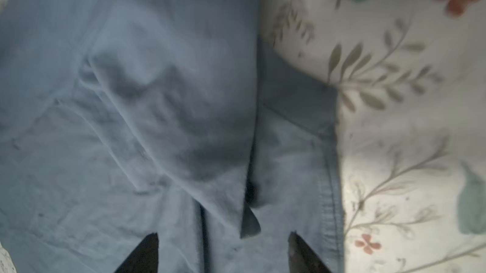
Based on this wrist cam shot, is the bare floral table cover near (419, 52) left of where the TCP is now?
No.
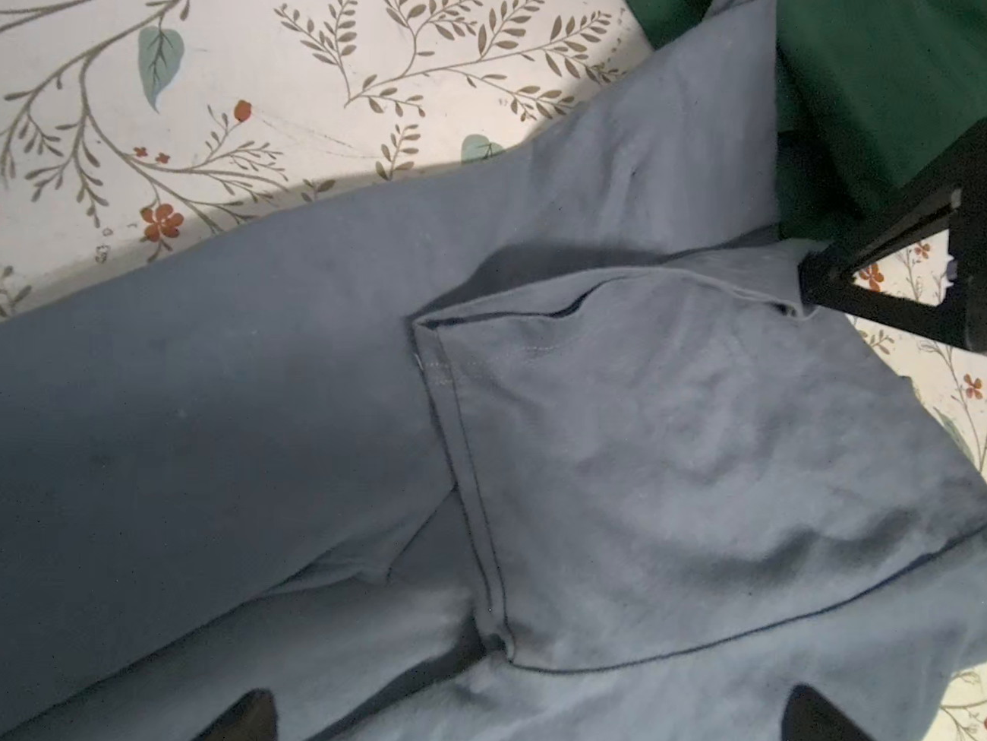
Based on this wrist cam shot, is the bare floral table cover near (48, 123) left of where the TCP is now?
Yes.
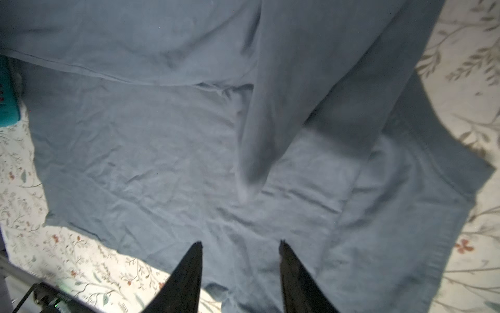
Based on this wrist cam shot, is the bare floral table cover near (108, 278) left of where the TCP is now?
Yes.
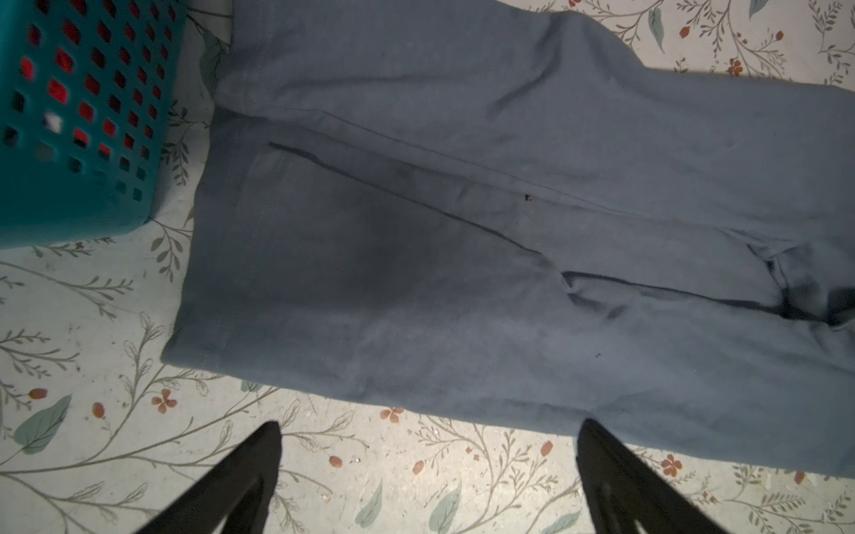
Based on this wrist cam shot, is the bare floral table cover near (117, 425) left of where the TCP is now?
Yes.
